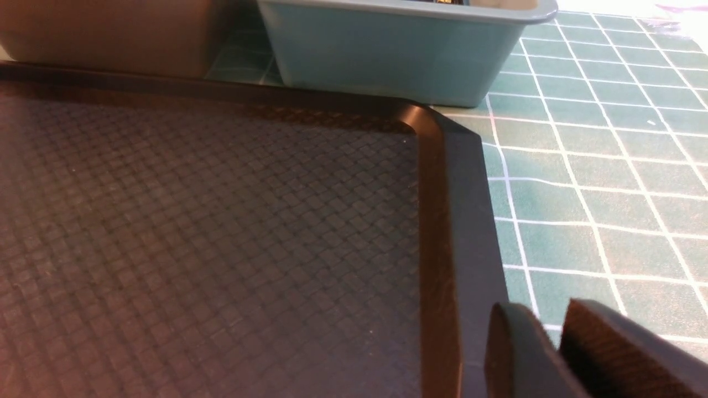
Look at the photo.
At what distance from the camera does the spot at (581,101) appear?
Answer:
0.434 m
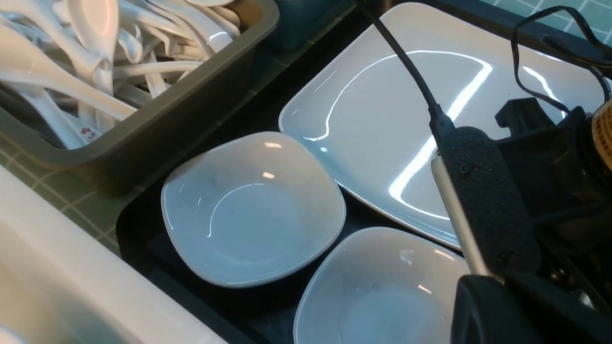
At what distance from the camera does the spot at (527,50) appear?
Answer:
0.498 m
